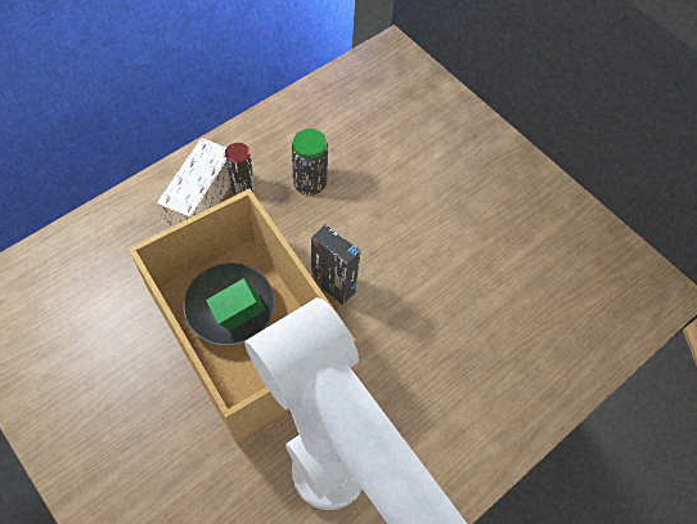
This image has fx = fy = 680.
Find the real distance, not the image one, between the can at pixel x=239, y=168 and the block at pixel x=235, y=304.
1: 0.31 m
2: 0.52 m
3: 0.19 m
1
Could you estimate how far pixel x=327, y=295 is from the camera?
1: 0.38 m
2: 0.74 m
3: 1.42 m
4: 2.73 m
3
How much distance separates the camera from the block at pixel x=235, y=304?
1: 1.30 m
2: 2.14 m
1
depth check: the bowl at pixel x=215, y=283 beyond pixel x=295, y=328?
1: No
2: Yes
2
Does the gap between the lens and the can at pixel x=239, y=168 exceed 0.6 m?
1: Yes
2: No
1
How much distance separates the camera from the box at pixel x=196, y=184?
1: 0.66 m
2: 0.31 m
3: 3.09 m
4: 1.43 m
4
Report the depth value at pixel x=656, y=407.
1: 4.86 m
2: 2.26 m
2
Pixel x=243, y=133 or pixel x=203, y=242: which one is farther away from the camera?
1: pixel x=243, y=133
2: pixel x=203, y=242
1
